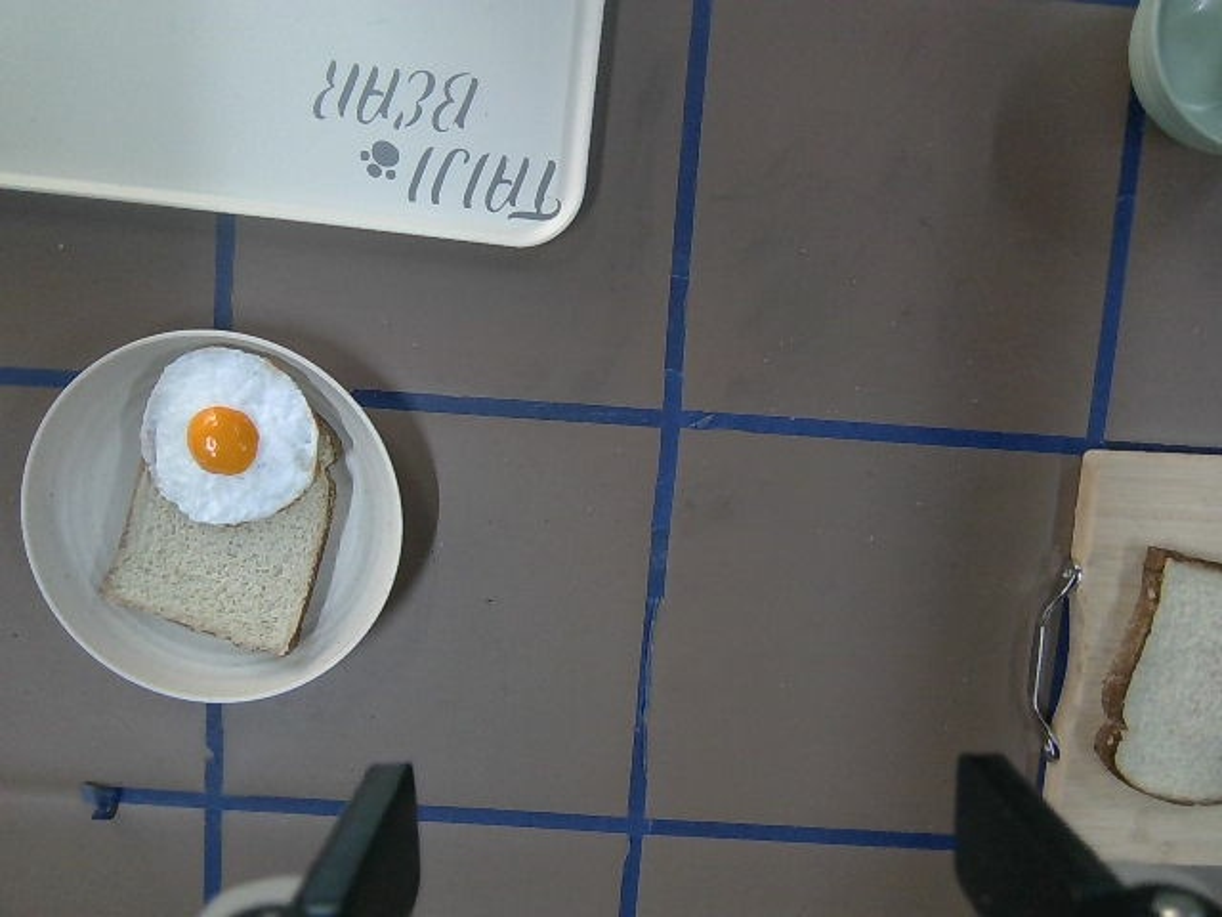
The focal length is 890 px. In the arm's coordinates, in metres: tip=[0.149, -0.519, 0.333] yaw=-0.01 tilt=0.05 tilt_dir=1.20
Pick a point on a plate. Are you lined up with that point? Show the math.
Plate: pixel (69, 553)
Going straight down, the gripper lands at: (628, 524)
Gap right in the picture ≈ -0.302 m
Gap up in the picture ≈ -0.006 m
Picture right, in the arm's axes = (cos(yaw), sin(yaw)) = (cos(-0.01), sin(-0.01)) = (1.000, -0.010)
Picture up, in the arm's axes = (-sin(yaw), cos(yaw)) = (0.010, 1.000)
Move = gap right × picture right + gap up × picture up = -0.302 × (1.000, -0.010) + (-0.006) × (0.010, 1.000) = (-0.302, -0.003) m
New position = tip + move = (0.149, -0.519) + (-0.302, -0.003) = (-0.153, -0.522) m
Distance to move = √((-0.302)² + (-0.003)²) = 0.302 m
Lined up (within 0.02 m)? 0.302 ≥ 0.02, so no
